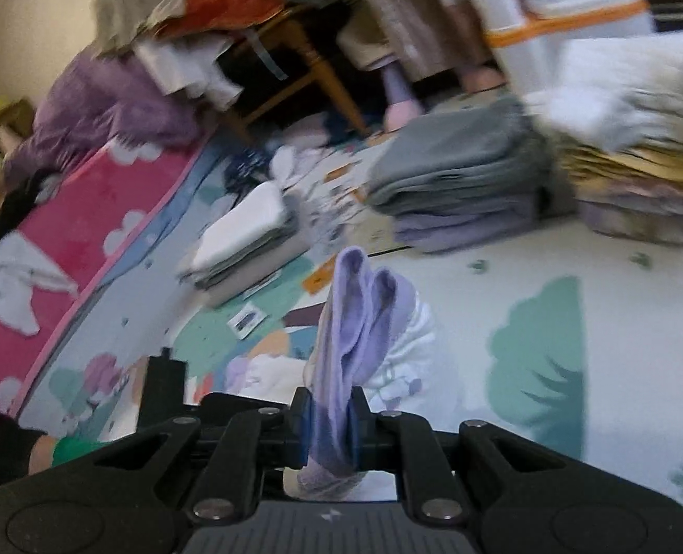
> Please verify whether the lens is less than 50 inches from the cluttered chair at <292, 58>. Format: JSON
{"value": true}
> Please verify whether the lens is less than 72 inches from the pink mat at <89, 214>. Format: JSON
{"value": true}
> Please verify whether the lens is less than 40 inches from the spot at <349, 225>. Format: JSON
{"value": true}
